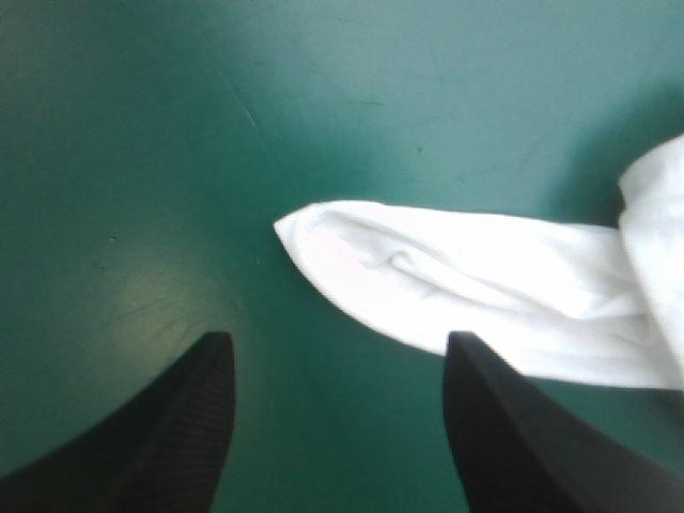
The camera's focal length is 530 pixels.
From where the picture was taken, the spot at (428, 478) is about 0.218 meters away.
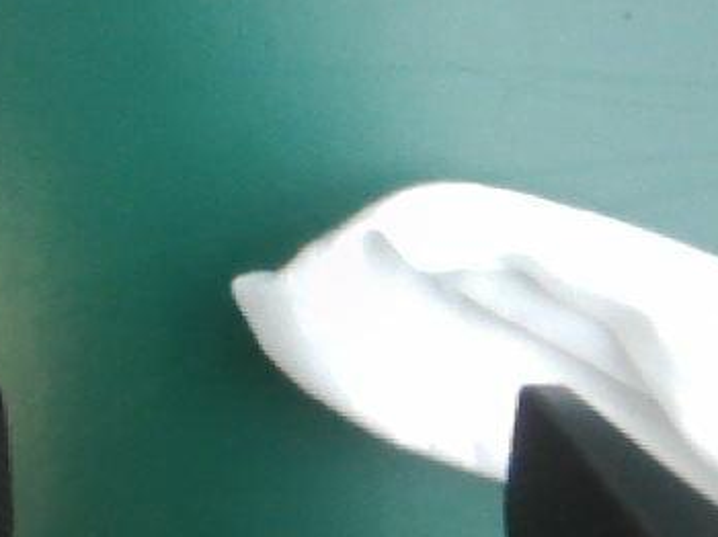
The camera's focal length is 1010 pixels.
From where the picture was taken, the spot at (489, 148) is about 0.182 meters away.
